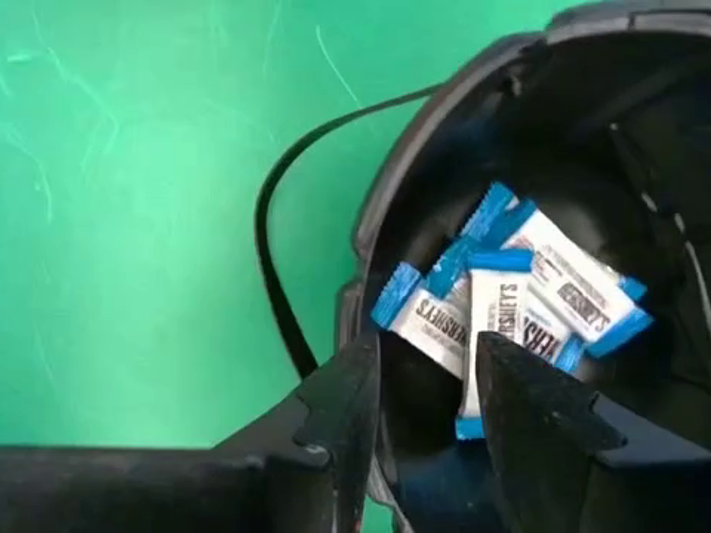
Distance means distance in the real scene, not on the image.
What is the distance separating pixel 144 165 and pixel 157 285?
5.6cm

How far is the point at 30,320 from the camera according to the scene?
214 mm

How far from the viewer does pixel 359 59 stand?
0.791 ft

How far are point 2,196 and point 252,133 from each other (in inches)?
4.40

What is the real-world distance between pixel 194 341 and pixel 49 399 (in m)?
0.067

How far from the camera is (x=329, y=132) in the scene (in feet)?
0.783

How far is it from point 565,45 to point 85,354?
0.224 metres

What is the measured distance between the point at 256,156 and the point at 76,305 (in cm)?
10.7

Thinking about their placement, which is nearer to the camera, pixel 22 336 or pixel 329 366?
pixel 329 366

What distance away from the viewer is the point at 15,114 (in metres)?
0.212

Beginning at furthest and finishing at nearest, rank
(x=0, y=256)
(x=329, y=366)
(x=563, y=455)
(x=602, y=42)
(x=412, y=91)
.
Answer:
(x=412, y=91) → (x=0, y=256) → (x=602, y=42) → (x=329, y=366) → (x=563, y=455)

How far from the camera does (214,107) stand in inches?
8.98

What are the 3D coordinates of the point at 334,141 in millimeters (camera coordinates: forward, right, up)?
(239, -10, 62)

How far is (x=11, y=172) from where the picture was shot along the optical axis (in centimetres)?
21.2

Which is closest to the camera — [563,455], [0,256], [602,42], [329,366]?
[563,455]

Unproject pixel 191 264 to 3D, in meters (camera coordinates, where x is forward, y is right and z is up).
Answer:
(0.227, -0.077, 0.001)

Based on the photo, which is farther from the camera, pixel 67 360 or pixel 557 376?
pixel 67 360

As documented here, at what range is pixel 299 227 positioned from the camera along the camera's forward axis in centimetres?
23.6

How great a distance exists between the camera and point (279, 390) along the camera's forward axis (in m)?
0.235

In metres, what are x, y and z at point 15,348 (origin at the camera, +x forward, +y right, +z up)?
(0.213, -0.150, -0.036)

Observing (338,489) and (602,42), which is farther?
(602,42)

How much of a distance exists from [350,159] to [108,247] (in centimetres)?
12.0

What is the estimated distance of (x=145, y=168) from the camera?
223mm
